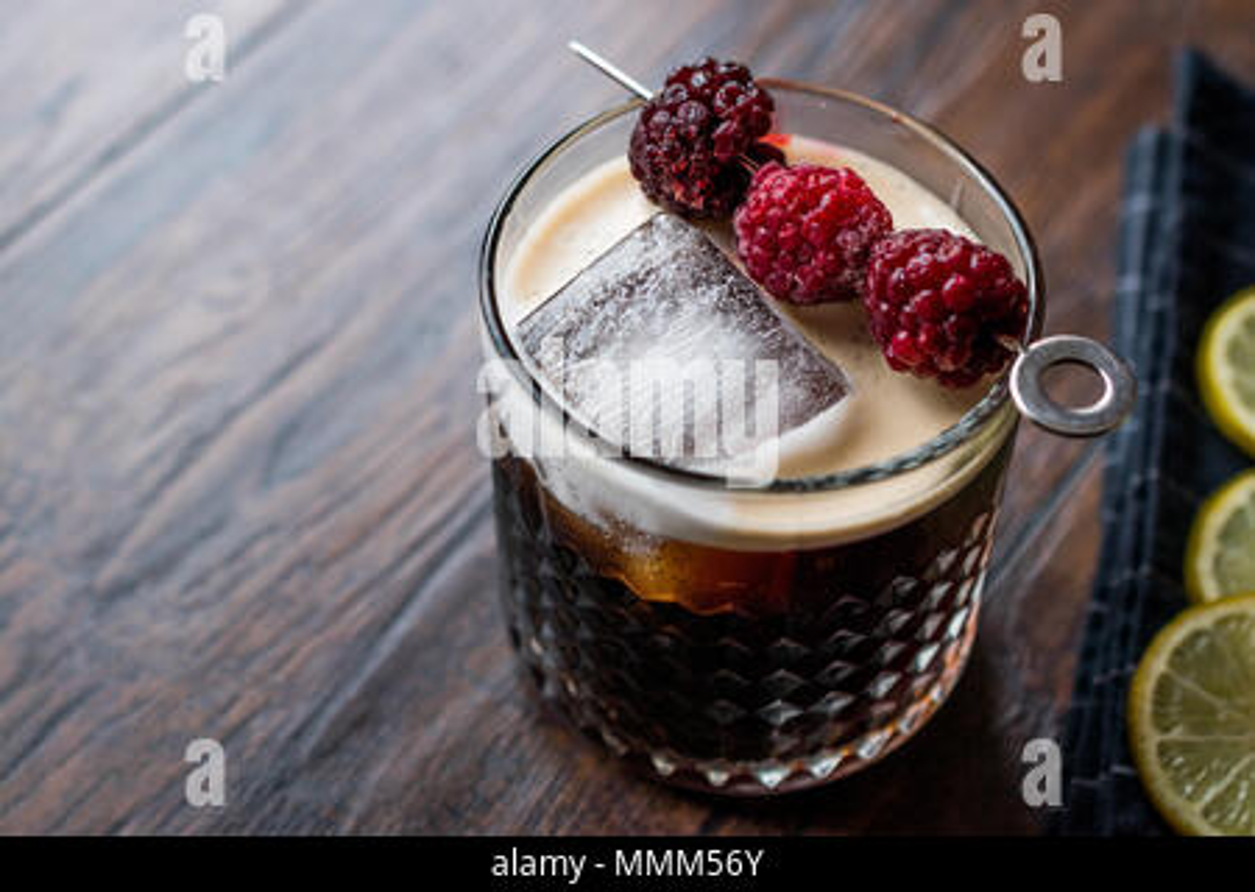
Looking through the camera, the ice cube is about 37 cm away.
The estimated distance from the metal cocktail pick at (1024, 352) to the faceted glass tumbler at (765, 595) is 6 cm.
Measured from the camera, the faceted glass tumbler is 38 cm away.
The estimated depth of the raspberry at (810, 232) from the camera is 37 cm.
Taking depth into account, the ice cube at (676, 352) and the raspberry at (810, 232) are 3 cm apart.
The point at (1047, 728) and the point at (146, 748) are 16 cm apart.
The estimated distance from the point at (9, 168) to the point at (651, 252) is 17 cm.
